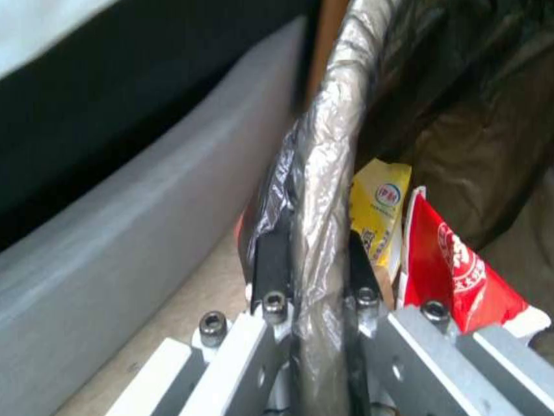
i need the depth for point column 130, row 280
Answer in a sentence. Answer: Point column 130, row 280 appears at a camera distance of 12.3 in.
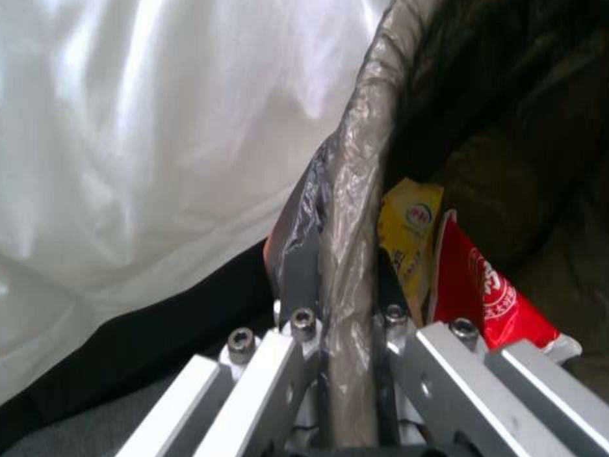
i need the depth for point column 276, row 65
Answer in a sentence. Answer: Point column 276, row 65 appears at a camera distance of 7.4 in.
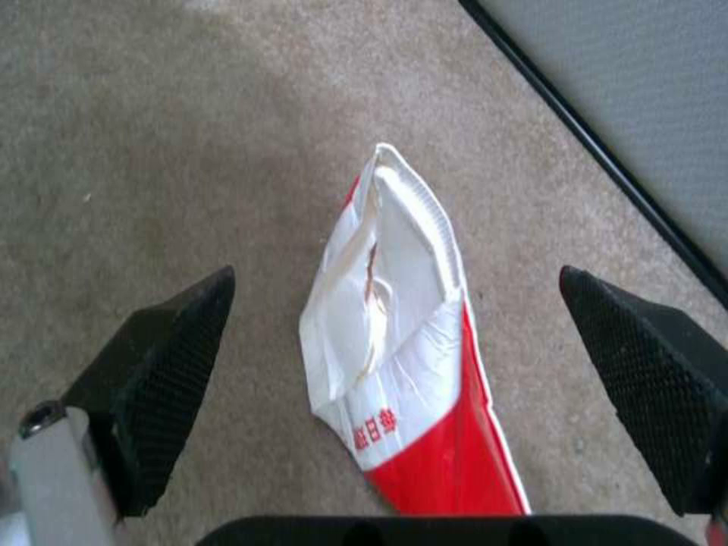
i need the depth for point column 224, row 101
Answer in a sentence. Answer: Point column 224, row 101 appears at a camera distance of 9.3 in.
